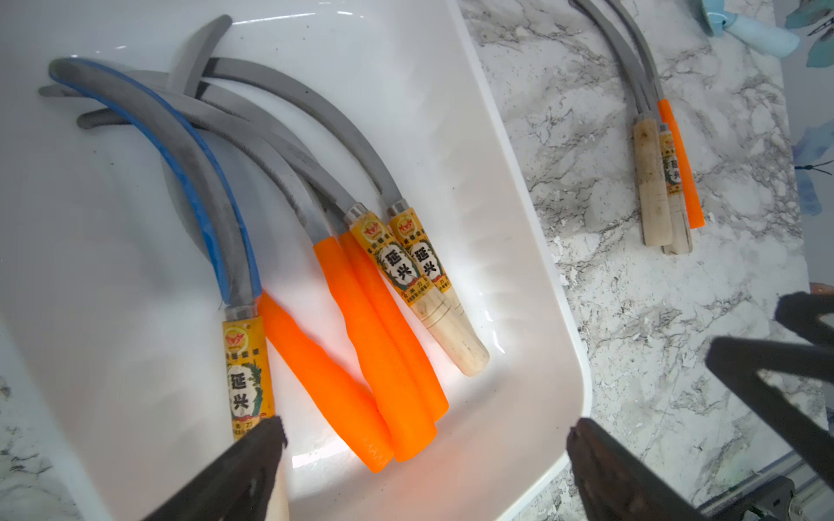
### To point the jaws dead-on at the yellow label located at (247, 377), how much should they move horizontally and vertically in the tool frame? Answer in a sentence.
To line the gripper up with the yellow label located at (247, 377) in its own frame, it should move 0.100 m left and 0.043 m down.

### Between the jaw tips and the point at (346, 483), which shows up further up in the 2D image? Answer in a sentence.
In the 2D image, the jaw tips appear further up.

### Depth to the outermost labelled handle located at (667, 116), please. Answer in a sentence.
The z-distance from the camera to the outermost labelled handle located at (667, 116) is 0.334 m.

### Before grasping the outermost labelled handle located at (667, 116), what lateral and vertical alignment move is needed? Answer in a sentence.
For the TCP to aim directly at the outermost labelled handle located at (667, 116), the required in-plane correction is 0.284 m right and 0.079 m up.

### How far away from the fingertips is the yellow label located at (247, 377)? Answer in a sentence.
The yellow label located at (247, 377) is located 0.124 m from the end effector's fingertips.

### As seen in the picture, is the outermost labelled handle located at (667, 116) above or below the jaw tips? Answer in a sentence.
The outermost labelled handle located at (667, 116) appears above the jaw tips in the picture.

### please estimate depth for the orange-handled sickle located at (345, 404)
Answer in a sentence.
Looking through the camera, the orange-handled sickle located at (345, 404) is about 0.189 m away.

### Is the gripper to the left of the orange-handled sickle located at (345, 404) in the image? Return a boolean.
False

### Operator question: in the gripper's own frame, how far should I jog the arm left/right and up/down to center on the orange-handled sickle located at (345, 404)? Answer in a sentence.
The alignment correction needed for the orange-handled sickle located at (345, 404) in the gripper's own frame is 0.048 m left and 0.073 m down.

